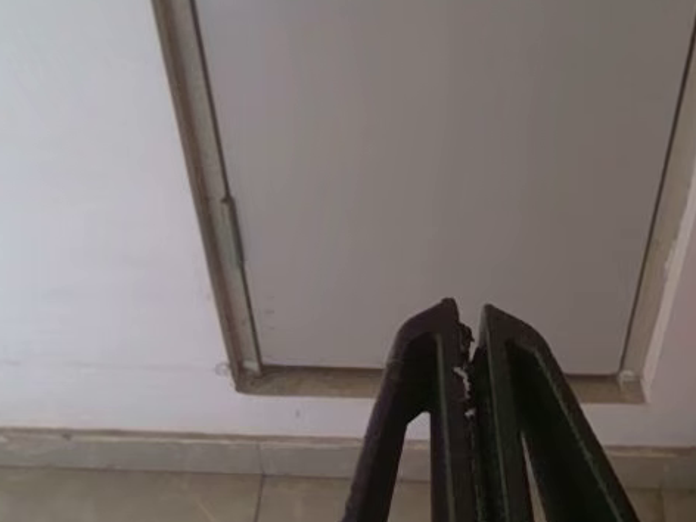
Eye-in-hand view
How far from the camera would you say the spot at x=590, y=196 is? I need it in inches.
The depth is 43.8in.
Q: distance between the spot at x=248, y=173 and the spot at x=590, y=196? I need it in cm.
My estimate is 39.4cm.
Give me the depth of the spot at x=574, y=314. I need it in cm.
It's 123.6cm away.
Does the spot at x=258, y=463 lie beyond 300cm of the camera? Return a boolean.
false
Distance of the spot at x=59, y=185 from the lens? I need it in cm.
113.1cm, roughly.
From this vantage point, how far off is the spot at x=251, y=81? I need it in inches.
It's roughly 41.4in from the lens.
